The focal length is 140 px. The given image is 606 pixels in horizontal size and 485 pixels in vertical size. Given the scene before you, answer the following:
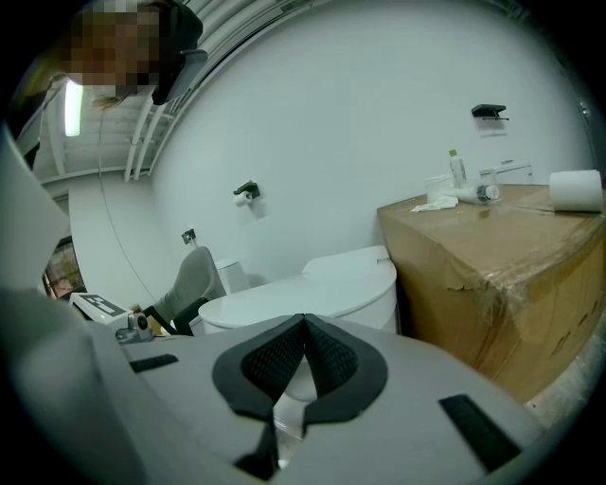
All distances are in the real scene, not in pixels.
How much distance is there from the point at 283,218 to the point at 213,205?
2.579 feet

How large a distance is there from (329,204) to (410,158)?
540 mm

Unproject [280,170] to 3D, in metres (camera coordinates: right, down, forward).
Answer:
(-0.159, -0.491, 0.891)

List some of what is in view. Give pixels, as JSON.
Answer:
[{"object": "small bottle", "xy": [456, 169]}, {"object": "paper roll", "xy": [574, 189]}]

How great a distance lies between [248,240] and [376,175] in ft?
3.439

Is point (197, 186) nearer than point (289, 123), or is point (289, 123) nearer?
point (289, 123)

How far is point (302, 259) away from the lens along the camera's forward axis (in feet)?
3.369

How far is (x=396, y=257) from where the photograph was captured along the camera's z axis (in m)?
0.416

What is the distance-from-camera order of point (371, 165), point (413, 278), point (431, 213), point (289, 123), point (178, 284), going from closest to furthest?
point (413, 278)
point (431, 213)
point (178, 284)
point (371, 165)
point (289, 123)

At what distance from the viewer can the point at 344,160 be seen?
2.427 ft

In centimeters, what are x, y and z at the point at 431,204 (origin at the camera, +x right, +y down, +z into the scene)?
(41.5, -12.8, 36.8)

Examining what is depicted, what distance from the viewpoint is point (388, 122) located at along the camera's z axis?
0.583 m

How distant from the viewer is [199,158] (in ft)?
3.714

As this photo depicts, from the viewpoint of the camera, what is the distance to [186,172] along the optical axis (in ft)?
4.146

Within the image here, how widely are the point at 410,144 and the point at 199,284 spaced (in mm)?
1300

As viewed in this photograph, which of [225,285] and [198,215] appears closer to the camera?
[225,285]

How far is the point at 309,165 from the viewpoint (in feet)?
2.681

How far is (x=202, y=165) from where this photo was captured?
1137 millimetres
